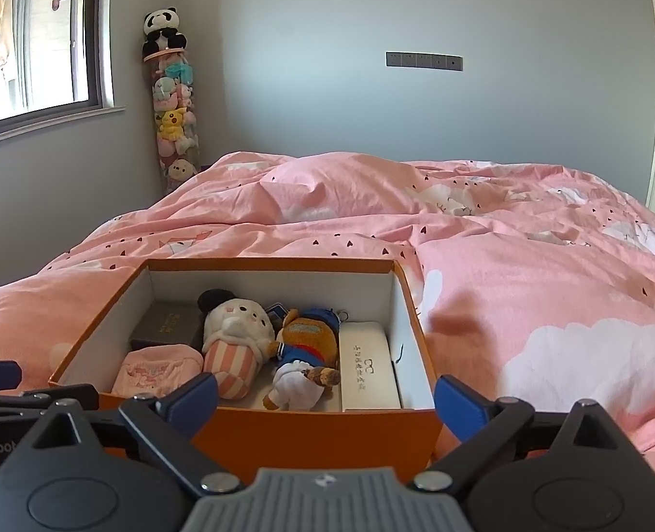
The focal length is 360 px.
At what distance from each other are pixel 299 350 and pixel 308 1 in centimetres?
213.7

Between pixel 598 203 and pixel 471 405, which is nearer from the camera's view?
pixel 471 405

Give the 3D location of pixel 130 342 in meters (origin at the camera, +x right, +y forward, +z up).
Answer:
(-0.217, 0.350, -0.081)

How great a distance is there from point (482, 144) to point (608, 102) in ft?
3.164

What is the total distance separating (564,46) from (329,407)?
2365 millimetres

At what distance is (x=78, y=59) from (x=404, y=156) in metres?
1.980

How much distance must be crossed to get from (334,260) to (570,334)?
0.824ft

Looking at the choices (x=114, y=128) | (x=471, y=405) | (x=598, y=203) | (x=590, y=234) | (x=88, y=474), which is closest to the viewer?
(x=88, y=474)

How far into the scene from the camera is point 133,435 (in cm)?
7.0

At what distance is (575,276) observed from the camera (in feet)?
1.064

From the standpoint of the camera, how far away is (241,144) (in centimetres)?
218.1

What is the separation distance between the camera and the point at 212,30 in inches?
72.90

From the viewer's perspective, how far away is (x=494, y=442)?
6.6 cm

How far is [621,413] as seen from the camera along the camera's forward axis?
0.600 feet

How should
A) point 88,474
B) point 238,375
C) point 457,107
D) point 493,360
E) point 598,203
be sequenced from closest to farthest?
1. point 88,474
2. point 493,360
3. point 238,375
4. point 598,203
5. point 457,107

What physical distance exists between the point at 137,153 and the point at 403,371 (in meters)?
2.095

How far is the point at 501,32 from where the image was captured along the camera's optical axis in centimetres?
159.1

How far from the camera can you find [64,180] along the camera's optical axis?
1.344 m

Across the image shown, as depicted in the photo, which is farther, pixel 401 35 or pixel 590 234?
pixel 401 35

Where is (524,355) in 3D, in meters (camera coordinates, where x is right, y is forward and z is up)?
(0.166, 0.265, -0.072)

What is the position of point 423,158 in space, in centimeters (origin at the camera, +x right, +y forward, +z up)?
(56.5, 203.4, 64.2)

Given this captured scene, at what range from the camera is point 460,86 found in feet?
5.909

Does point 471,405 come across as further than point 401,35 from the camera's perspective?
No
